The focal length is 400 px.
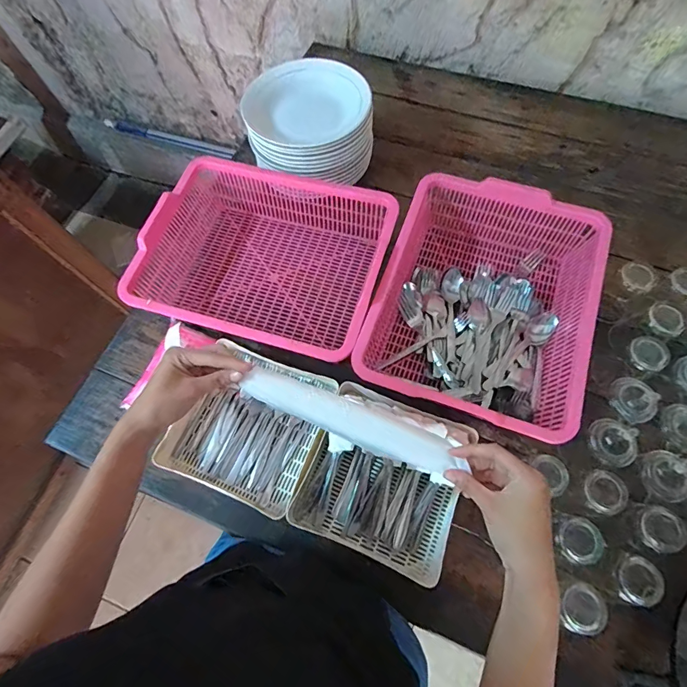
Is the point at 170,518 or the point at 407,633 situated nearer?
the point at 407,633

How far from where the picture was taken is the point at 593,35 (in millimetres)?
802

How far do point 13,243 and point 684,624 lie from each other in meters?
1.304

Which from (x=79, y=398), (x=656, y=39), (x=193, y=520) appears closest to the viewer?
(x=79, y=398)

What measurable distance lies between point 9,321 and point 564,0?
1349 millimetres

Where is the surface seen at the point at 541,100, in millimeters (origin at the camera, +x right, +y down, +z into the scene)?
(442, -544, 905)

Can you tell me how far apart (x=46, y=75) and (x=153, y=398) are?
189.1 centimetres

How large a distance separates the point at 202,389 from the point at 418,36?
99.7 cm

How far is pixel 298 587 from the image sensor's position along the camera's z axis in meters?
0.392

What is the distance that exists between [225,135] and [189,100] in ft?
0.507

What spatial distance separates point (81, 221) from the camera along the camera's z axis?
5.481 feet

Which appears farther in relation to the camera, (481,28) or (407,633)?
(481,28)

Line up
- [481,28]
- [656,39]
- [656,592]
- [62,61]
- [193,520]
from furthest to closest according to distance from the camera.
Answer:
1. [62,61]
2. [193,520]
3. [481,28]
4. [656,39]
5. [656,592]

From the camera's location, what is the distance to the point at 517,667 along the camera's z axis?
308mm

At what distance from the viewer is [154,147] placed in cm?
165.7

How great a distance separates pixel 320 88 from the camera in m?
0.719

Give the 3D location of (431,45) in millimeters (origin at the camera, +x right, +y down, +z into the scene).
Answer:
(207, -706, 957)

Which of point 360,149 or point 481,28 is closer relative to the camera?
point 360,149

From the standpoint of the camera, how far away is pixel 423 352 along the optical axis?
2.205 ft

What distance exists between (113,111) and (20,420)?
1.254m

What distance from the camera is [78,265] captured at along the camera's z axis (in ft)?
3.485

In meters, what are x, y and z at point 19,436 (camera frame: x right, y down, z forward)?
(-0.832, 0.240, 1.038)

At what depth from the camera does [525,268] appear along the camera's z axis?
0.712m
